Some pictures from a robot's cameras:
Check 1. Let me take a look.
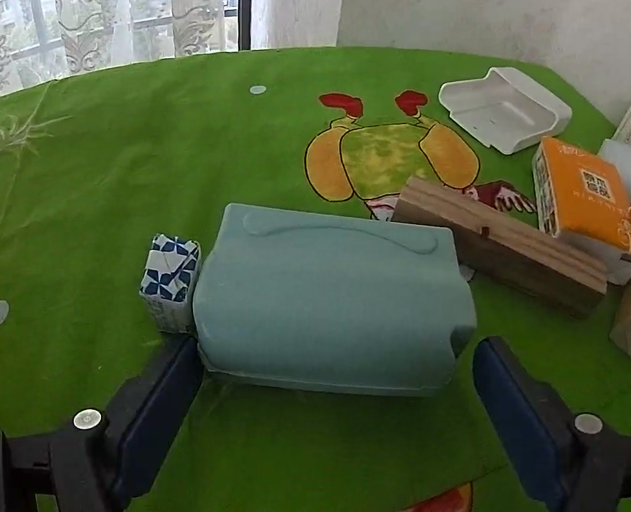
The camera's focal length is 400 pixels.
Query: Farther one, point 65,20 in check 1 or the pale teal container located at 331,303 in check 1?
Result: Point 65,20 in check 1
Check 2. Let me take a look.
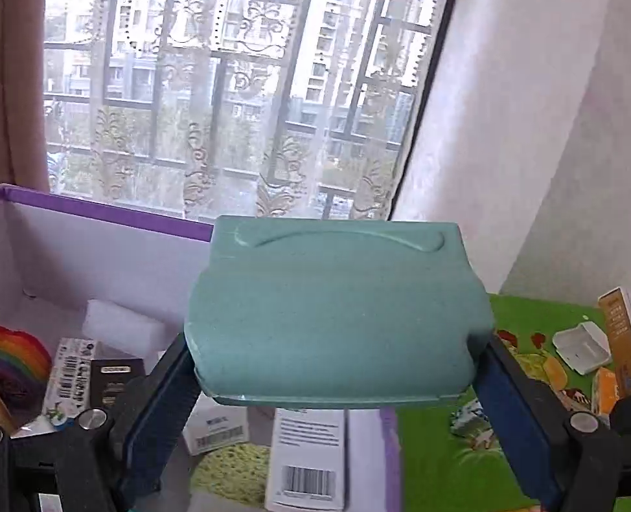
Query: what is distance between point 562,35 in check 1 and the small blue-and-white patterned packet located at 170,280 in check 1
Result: 40.5 cm
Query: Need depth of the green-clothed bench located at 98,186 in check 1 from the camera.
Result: 16.8 cm
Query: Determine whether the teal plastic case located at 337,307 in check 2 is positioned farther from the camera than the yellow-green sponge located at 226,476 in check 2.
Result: No
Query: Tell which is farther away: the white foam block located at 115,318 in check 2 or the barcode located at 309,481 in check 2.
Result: The white foam block
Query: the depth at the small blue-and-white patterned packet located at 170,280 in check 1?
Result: 10.6 cm
